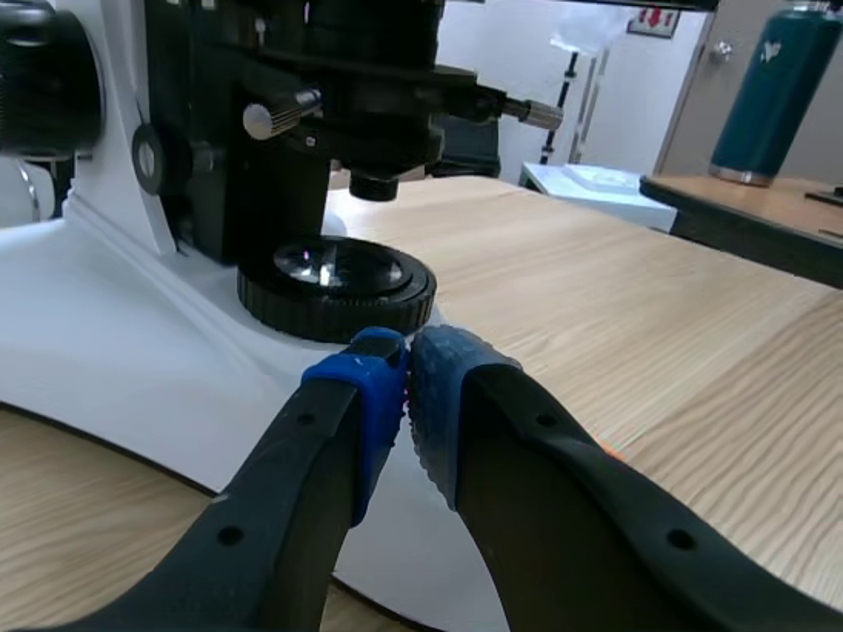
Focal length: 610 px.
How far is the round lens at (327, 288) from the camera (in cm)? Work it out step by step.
Real size ≈ 6.1 cm
Edges: (238, 280), (434, 299)
Size in the image = √((434 − 238)² + (299 − 280)²) = 197 px
Depth = focal length × real size ÷ size in the image = 610 × 6.1 ÷ 197 = 18.9 cm
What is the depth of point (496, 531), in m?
0.116
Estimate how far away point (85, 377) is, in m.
0.208
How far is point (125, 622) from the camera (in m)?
0.068
